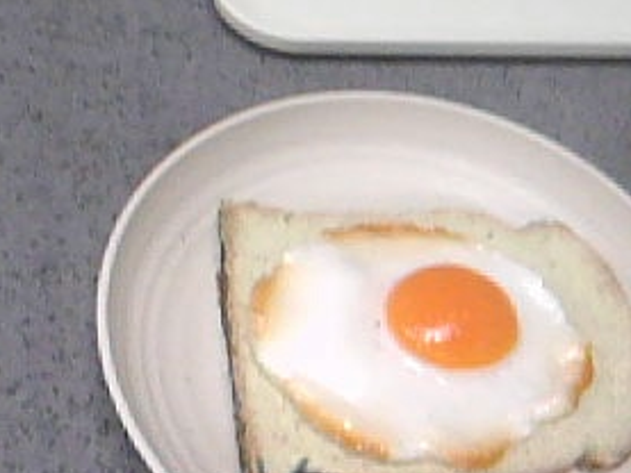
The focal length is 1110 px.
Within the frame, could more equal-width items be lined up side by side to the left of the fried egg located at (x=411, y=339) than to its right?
Yes.

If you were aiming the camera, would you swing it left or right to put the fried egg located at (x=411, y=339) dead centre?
Right.

